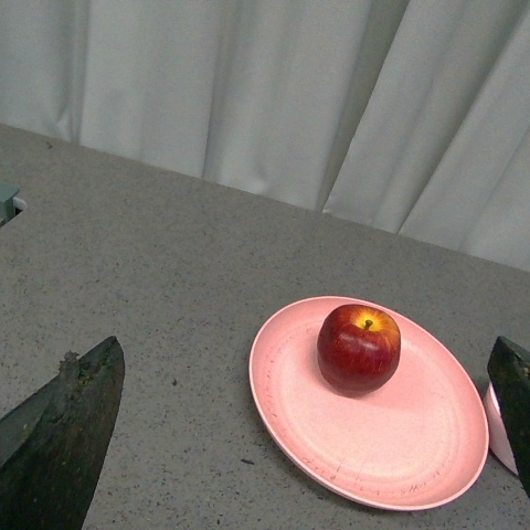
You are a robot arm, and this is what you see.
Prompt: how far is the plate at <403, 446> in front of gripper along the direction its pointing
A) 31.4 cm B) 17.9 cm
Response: B

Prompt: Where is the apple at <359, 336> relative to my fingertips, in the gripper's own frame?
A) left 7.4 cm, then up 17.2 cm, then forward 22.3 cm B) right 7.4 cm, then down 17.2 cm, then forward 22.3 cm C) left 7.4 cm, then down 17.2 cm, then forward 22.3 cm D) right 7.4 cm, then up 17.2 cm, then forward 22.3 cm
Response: B

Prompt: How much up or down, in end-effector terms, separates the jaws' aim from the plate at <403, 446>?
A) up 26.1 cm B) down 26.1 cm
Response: B

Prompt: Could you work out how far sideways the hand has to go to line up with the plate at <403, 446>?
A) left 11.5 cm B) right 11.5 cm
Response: B

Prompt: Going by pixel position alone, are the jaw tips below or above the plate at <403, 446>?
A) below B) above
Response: B

